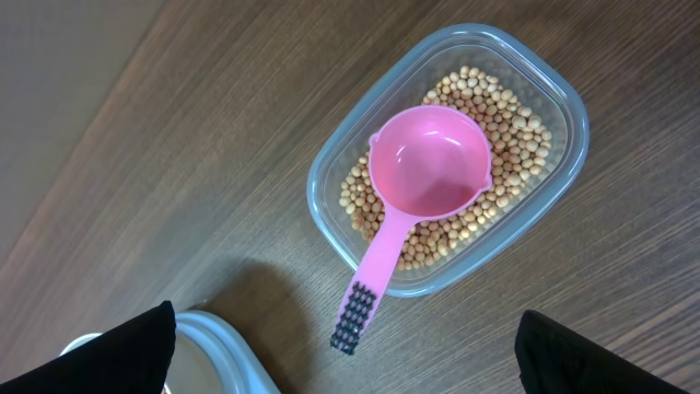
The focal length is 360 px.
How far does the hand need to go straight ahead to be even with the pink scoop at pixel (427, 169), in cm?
Close to 15.2 cm.

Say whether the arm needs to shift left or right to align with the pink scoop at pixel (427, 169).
Right.

